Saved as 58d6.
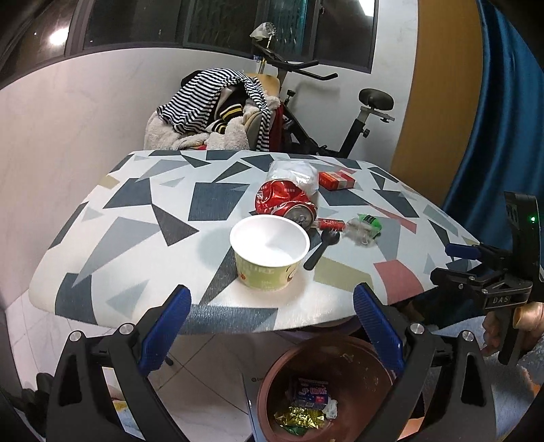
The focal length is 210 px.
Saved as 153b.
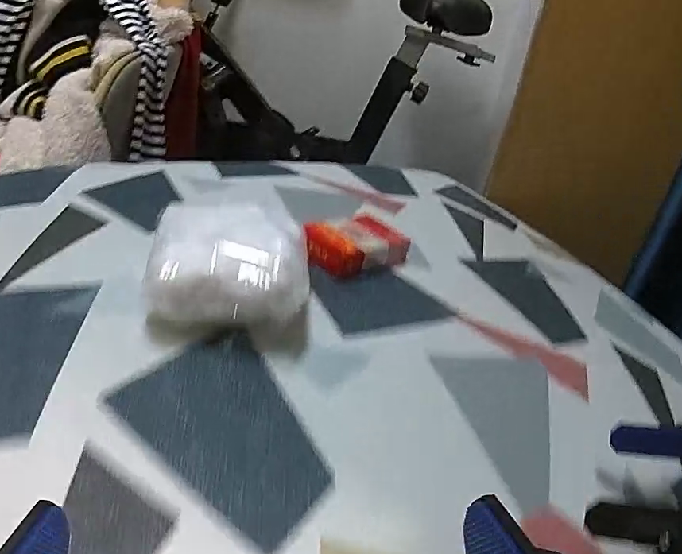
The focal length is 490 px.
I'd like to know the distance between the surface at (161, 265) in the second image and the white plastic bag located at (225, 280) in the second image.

0.039 m

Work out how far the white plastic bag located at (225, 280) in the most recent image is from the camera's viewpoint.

0.272 m

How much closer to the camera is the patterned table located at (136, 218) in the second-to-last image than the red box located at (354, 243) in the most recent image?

0.101 m

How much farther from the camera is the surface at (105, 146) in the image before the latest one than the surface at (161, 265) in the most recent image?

0.470 m

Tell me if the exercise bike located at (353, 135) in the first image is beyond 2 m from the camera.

Nope

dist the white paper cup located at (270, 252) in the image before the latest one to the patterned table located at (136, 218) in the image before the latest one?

0.234 m

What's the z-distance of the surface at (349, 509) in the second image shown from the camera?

0.213 m

